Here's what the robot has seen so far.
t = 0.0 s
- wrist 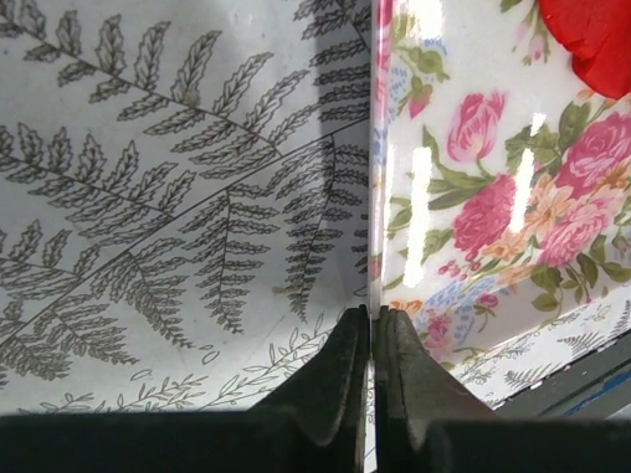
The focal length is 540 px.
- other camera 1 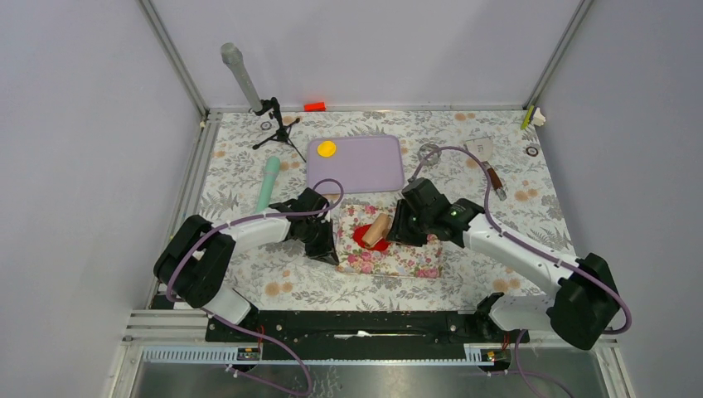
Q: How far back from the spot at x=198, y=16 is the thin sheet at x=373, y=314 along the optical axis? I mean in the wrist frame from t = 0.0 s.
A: 4.4cm.
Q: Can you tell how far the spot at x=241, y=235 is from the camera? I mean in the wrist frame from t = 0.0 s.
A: 12.1cm.
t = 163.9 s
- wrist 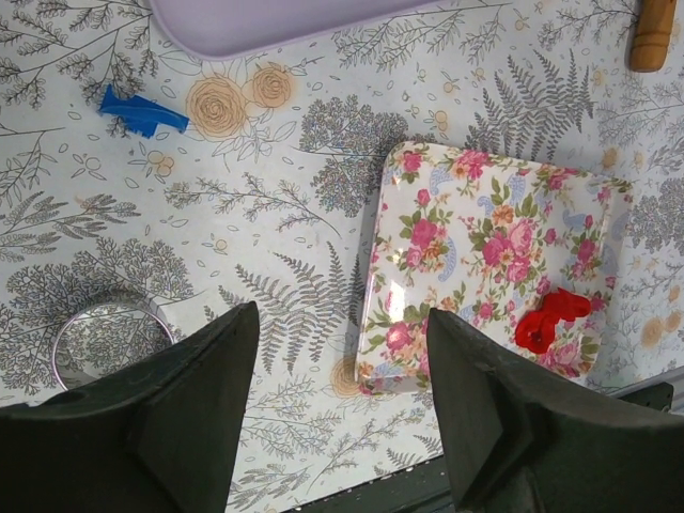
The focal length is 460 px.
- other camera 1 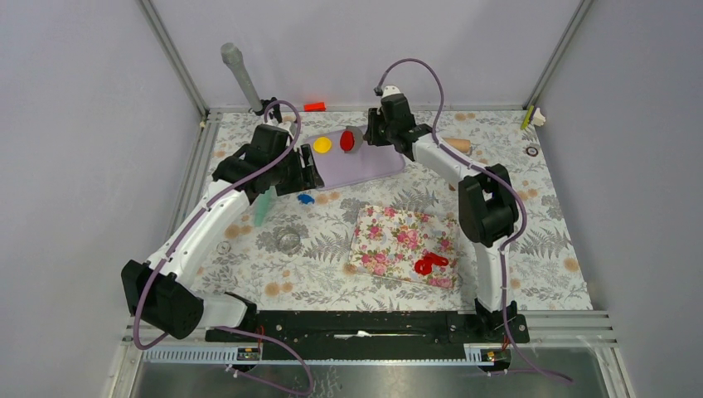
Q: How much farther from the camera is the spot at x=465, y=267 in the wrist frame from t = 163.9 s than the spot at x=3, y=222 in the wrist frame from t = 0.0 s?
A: 31.5cm.
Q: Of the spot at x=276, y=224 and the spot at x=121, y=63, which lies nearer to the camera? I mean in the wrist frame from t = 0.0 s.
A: The spot at x=121, y=63.
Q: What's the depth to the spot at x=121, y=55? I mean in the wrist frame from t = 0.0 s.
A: 8.8cm.
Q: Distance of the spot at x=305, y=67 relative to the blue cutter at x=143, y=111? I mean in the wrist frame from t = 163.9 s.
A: 11.8cm.
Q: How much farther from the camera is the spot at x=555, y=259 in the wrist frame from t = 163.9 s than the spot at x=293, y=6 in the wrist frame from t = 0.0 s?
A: 36.4cm.
